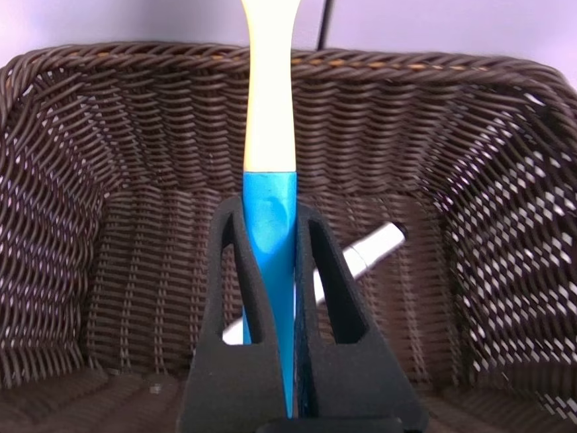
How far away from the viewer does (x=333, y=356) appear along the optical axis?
85 mm

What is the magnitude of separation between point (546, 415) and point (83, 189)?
271mm

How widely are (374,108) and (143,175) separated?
0.513ft

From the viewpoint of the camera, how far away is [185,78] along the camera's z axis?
8.97 inches

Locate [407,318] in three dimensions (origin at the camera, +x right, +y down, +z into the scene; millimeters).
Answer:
(70, 61, 264)

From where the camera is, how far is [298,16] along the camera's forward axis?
0.708 feet

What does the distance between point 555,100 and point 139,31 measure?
0.213 metres

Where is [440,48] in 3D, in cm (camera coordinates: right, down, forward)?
(7.7, -8.7, 23.2)

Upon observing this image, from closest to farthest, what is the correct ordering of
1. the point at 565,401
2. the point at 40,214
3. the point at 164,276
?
1. the point at 565,401
2. the point at 40,214
3. the point at 164,276

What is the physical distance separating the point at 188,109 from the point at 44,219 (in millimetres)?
102

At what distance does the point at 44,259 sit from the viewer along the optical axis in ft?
0.721

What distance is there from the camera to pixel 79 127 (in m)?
0.242

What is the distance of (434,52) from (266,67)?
0.141 metres

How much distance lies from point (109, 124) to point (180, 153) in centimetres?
4.7

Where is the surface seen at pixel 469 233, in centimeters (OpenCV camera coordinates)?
(11.0, 1.1, 27.5)

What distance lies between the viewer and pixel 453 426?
7.72 inches

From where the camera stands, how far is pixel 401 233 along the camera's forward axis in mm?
272

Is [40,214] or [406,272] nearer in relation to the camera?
[40,214]

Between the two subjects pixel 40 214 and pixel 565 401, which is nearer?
pixel 565 401

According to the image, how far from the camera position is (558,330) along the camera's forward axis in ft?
0.684

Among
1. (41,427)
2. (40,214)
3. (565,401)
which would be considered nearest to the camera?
(41,427)

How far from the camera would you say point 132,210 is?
11.03 inches

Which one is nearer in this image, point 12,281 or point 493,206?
point 12,281
